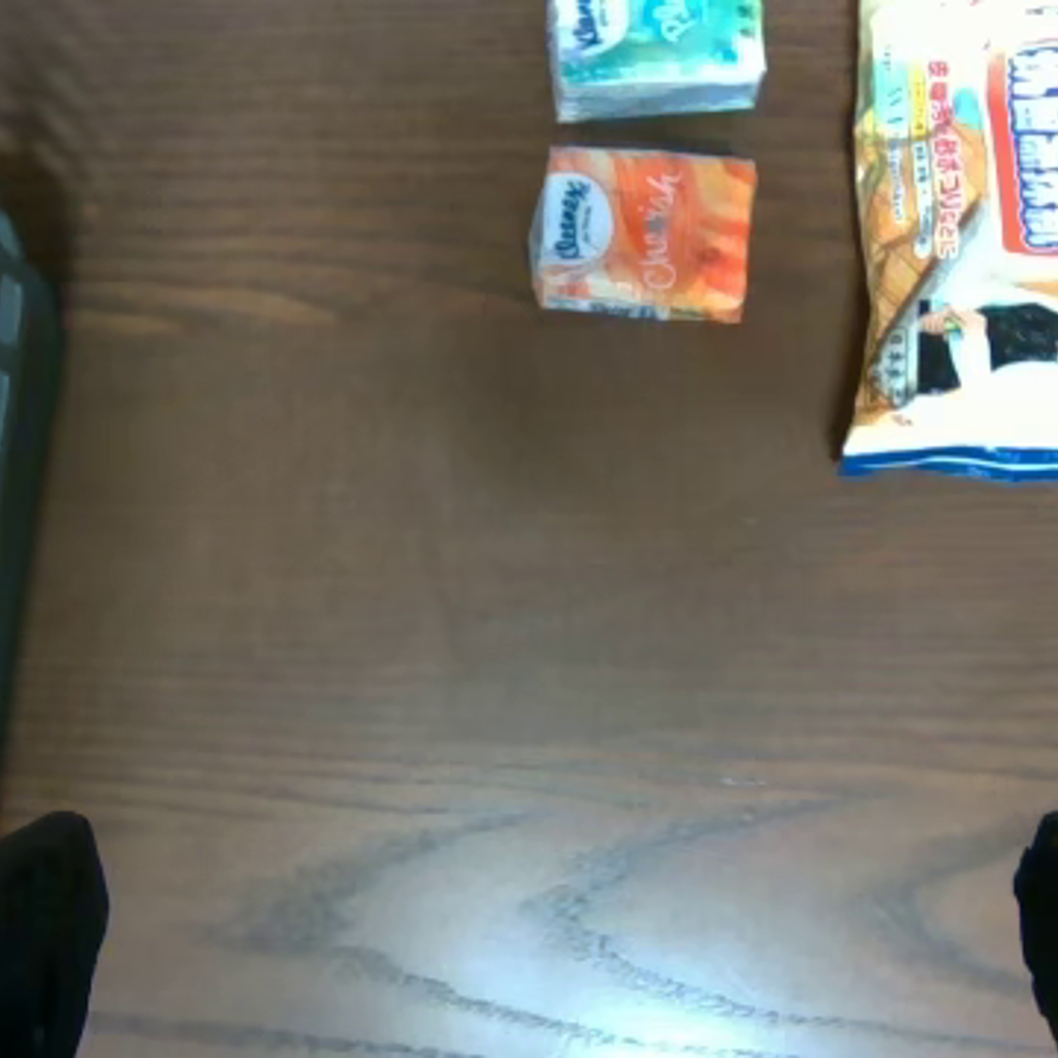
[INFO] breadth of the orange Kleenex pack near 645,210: 7.3 cm
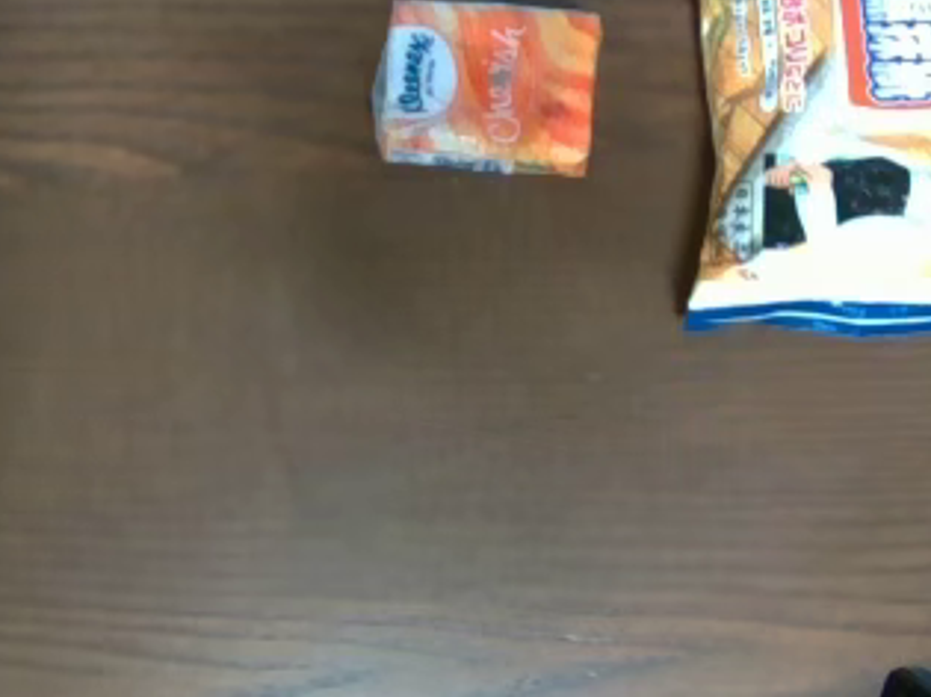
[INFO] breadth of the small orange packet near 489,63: 7.3 cm
